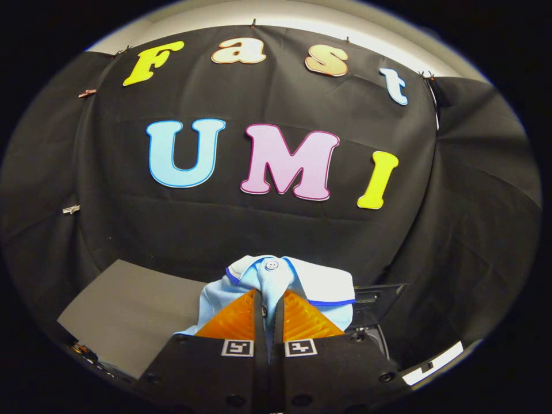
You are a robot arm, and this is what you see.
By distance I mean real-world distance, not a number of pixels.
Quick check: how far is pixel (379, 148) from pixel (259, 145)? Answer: 512 millimetres
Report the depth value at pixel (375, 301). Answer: 388 millimetres
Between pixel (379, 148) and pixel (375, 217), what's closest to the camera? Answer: Pixel (379, 148)
